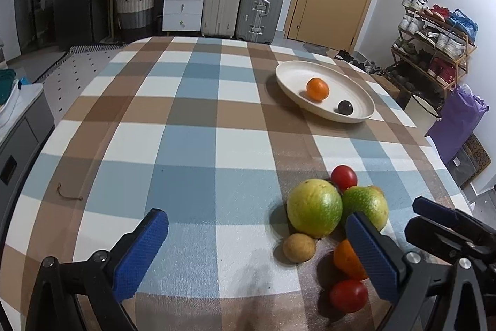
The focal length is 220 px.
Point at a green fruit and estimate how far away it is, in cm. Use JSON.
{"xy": [314, 204], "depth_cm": 16.2}
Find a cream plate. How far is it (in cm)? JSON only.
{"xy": [292, 74], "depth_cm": 40.5}
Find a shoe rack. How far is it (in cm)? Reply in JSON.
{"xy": [416, 14], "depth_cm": 110.2}
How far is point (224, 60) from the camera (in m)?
0.416
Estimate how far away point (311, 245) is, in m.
0.157
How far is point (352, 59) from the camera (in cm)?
187.9
